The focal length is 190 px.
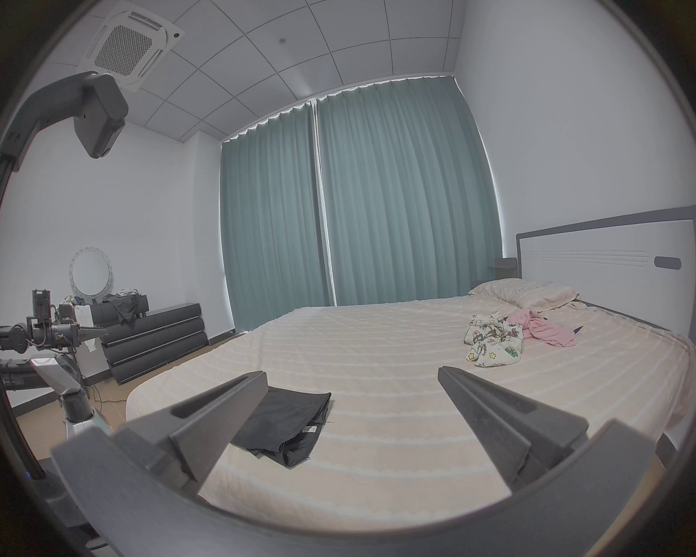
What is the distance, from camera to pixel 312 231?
6.542 feet

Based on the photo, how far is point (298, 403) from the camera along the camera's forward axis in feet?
1.343

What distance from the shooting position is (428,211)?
1.683 metres

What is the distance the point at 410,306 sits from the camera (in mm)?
1303

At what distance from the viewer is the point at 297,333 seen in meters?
1.038

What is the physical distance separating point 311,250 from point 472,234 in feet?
5.519

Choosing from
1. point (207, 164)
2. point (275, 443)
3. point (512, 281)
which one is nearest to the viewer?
point (275, 443)

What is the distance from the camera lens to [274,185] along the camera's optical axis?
6.716 ft

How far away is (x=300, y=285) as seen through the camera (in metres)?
2.108

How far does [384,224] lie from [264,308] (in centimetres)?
175.5

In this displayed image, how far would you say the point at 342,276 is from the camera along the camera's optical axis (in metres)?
1.961

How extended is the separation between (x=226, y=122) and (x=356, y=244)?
2.516 metres

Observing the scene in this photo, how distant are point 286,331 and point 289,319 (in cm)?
29.4

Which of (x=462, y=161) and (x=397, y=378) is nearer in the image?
(x=397, y=378)

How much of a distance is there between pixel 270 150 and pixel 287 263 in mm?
1486

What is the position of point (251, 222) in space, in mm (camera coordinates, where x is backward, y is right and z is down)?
(-2172, -1213, -716)

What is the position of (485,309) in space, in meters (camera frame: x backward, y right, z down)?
(-0.907, 0.783, 0.170)

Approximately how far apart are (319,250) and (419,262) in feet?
3.428

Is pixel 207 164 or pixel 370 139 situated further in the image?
pixel 207 164

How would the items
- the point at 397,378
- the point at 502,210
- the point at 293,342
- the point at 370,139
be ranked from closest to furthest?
the point at 397,378
the point at 293,342
the point at 502,210
the point at 370,139

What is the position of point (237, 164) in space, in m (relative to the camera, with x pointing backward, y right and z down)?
(-2.147, -1.539, -1.608)

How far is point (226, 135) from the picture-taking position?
2.093 meters

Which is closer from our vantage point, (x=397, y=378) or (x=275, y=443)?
(x=275, y=443)
